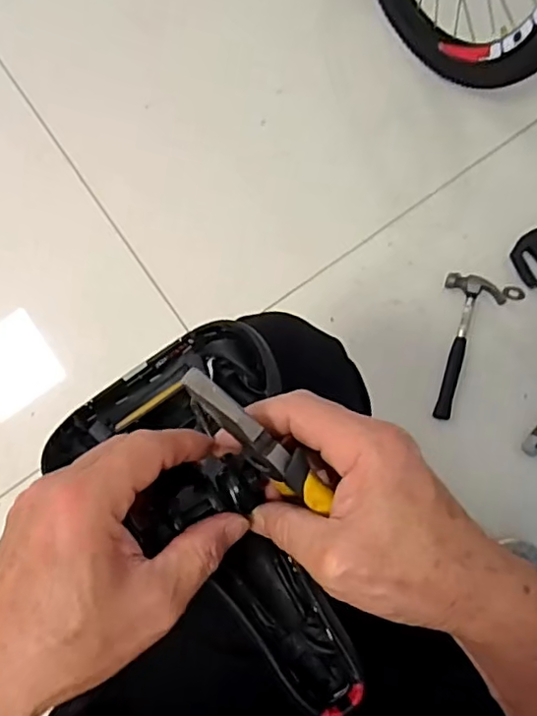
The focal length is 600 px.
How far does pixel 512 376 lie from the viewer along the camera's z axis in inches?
38.75

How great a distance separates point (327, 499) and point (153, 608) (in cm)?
9.5

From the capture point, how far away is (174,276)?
104.0 cm

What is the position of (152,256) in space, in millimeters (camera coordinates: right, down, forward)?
(-198, -160, 1045)

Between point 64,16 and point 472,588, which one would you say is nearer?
point 472,588

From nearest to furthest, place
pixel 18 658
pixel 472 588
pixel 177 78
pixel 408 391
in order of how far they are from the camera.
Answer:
pixel 18 658, pixel 472 588, pixel 408 391, pixel 177 78

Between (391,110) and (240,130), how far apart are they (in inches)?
11.22

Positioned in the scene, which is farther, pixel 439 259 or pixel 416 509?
pixel 439 259

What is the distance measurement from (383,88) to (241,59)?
26.7 centimetres

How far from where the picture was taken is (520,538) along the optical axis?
2.911 feet

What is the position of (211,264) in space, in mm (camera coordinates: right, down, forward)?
(-98, -146, 1041)

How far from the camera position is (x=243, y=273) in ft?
3.40

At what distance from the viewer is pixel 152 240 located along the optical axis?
1.05 meters

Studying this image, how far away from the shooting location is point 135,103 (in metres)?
1.10

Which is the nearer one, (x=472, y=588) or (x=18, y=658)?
(x=18, y=658)

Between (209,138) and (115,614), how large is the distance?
964mm

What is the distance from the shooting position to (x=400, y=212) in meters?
1.04

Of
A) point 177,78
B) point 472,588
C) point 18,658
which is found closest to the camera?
point 18,658

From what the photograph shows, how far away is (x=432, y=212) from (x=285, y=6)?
19.31 inches

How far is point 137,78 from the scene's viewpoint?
111.1cm

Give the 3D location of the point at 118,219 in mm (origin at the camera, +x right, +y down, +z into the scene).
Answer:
(-258, -223, 1059)

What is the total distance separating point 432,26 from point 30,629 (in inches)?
41.69

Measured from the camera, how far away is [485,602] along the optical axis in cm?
25.0
